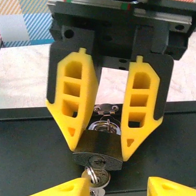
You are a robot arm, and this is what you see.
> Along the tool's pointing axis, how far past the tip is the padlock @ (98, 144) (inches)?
1.5 in
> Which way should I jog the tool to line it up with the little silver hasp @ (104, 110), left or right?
Left
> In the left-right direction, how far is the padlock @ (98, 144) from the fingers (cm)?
1.2 cm to the left
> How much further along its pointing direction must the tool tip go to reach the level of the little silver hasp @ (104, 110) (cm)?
9.3 cm
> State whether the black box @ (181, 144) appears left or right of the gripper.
Right
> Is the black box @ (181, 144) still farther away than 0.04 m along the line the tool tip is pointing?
Yes
